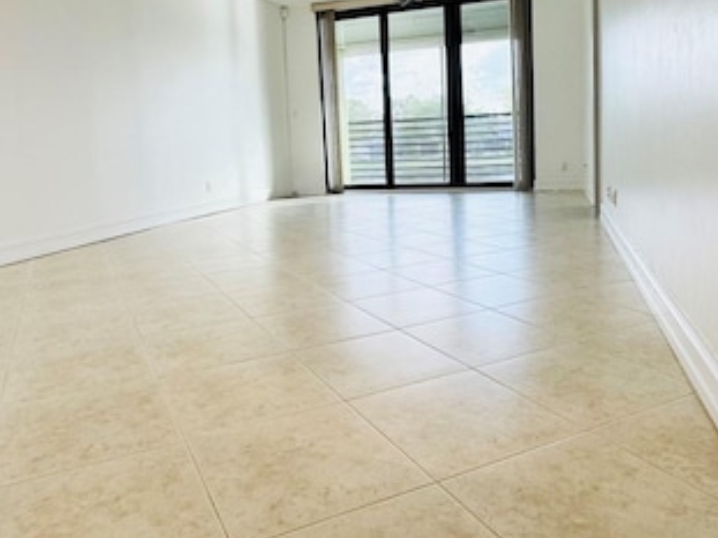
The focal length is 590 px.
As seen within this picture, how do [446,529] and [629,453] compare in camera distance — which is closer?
[446,529]

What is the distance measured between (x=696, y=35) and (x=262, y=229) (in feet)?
12.7

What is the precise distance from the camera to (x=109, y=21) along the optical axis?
180 inches

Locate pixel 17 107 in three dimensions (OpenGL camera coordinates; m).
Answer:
(-2.36, 1.12, -3.80)

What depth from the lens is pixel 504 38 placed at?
282 inches

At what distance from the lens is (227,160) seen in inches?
254

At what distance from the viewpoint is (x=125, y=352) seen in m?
2.16

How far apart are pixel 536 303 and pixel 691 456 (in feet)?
3.90

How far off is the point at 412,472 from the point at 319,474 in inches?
8.0

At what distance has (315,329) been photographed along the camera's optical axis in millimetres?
2353

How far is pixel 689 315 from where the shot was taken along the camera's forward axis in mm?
1858

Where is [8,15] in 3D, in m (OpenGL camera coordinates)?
(-2.39, 1.73, -3.67)

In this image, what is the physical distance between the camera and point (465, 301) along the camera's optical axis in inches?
104

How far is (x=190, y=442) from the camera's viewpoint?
152cm

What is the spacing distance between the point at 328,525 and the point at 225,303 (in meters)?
1.71

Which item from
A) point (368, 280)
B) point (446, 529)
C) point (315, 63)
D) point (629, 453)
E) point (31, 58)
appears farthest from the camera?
point (315, 63)

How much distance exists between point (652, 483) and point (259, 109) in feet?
21.6

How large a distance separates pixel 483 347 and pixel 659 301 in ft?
2.37

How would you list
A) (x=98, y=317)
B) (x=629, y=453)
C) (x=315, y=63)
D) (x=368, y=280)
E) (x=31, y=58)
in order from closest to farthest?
1. (x=629, y=453)
2. (x=98, y=317)
3. (x=368, y=280)
4. (x=31, y=58)
5. (x=315, y=63)

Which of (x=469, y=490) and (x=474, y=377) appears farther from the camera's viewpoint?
(x=474, y=377)

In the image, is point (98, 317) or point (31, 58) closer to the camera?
point (98, 317)

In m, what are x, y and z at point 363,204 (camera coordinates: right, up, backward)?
(0.02, 0.77, -6.51)

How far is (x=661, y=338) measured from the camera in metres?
2.11
